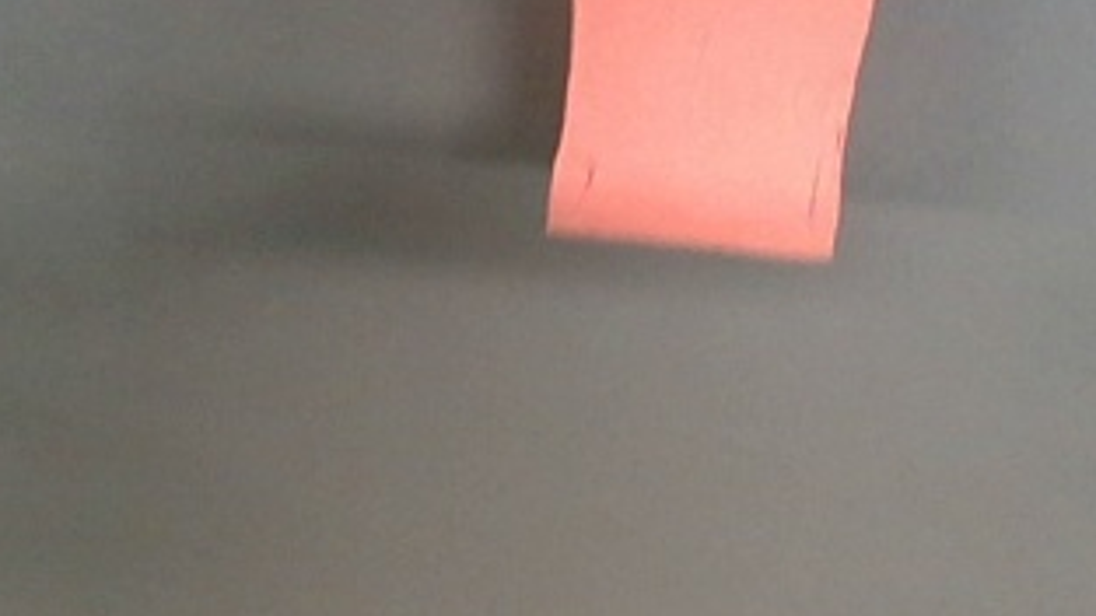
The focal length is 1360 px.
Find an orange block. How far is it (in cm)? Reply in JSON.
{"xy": [723, 12], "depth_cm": 27.6}
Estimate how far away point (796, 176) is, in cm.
28.5
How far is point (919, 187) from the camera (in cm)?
33.8
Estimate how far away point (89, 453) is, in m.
0.38
